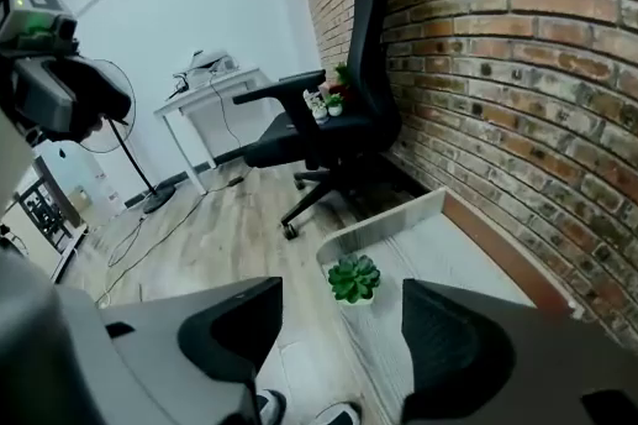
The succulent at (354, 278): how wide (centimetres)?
About 7.0 cm.
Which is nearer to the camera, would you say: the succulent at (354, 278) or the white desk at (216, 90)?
The succulent.
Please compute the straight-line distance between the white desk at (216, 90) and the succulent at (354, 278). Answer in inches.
About 55.2 in.
